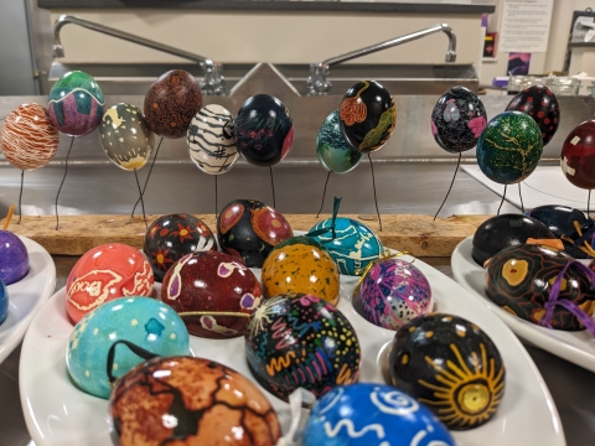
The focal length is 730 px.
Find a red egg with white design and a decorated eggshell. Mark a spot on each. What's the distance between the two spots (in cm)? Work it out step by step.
Red egg with white design: pixel (212, 294), depth ≈ 37.3 cm
Decorated eggshell: pixel (122, 327), depth ≈ 33.4 cm
Gap across the image ≈ 3.8 cm
Depth gap = 37.3 - 33.4 = 3.9 cm
Total distance = √(gap across the image² + depth gap²) = √(3.8² + 3.9²) = 5.4 cm
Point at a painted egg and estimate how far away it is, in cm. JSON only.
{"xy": [449, 369], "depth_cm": 31.5}
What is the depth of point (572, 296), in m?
0.38
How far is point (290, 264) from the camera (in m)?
0.40
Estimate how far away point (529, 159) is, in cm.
47.7
